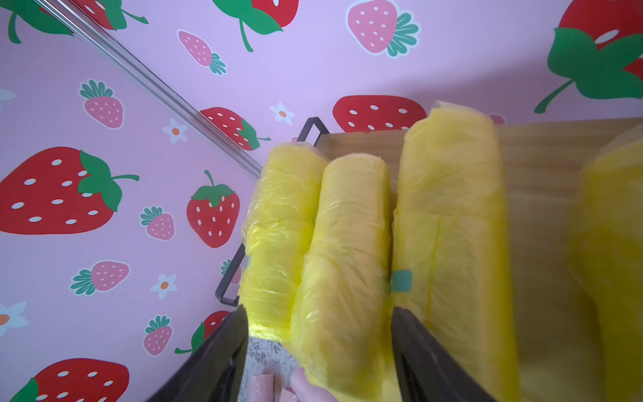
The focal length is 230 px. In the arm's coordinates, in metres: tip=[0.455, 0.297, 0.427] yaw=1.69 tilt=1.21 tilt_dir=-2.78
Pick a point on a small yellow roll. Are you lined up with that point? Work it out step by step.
Small yellow roll: pixel (338, 313)
Where the gripper would land if lowered vertically: (334, 331)
Error right in the picture ≈ 0.003 m
Error up in the picture ≈ 0.007 m
Picture right, in the arm's axes = (cos(yaw), sin(yaw)) = (cos(1.69), sin(1.69)) = (-0.119, 0.993)
Picture up, in the arm's axes = (-sin(yaw), cos(yaw)) = (-0.993, -0.119)
Move = error right × picture right + error up × picture up = 0.003 × (-0.119, 0.993) + 0.007 × (-0.993, -0.119) = (-0.007, 0.002) m
Goal = tip + move = (0.455, 0.297) + (-0.007, 0.002) = (0.448, 0.299) m
Length of the move = √((-0.007)² + 0.002²) = 0.007 m
Lined up (within 0.02 m)? 0.007 < 0.02, so yes
